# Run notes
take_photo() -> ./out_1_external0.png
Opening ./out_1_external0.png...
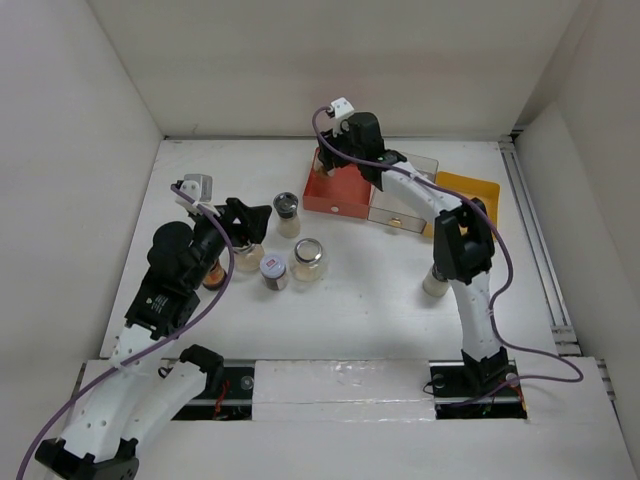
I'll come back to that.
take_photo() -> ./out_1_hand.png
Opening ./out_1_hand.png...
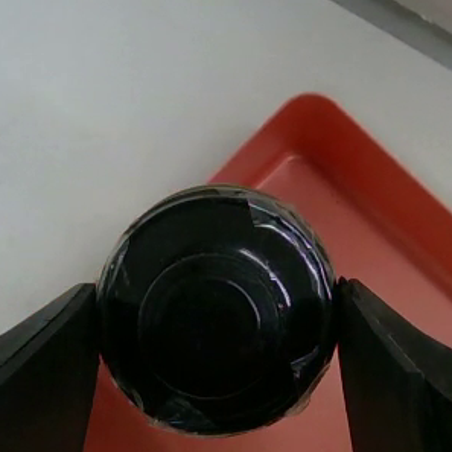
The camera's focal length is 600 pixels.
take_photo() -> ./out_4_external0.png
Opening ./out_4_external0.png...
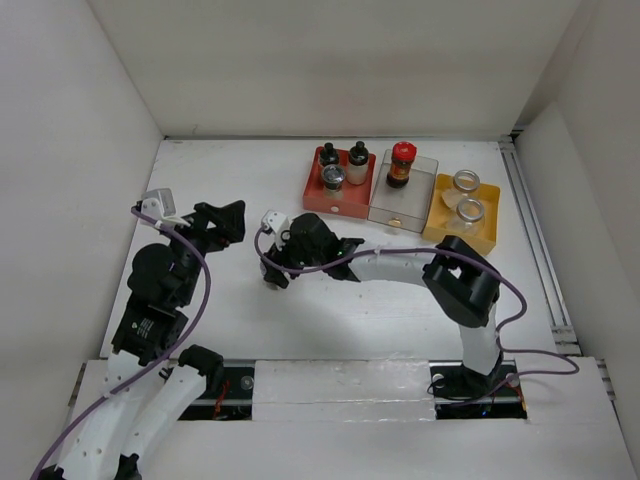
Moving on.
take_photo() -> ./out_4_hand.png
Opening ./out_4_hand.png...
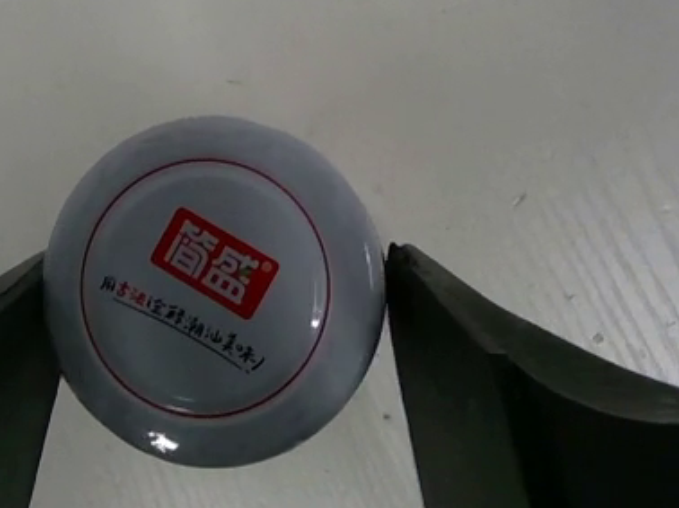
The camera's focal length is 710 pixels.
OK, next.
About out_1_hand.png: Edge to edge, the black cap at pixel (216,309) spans 52 millimeters.
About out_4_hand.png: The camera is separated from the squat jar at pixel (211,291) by 119 millimeters.
